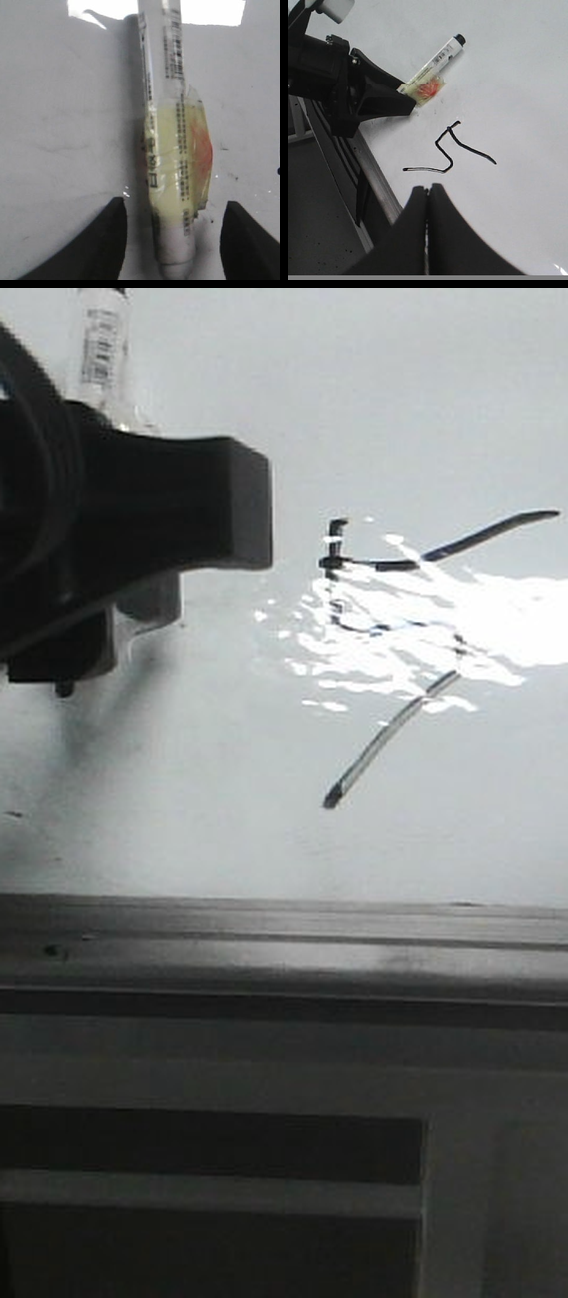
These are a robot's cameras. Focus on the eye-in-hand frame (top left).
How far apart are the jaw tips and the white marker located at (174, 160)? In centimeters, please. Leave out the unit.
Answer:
3.0
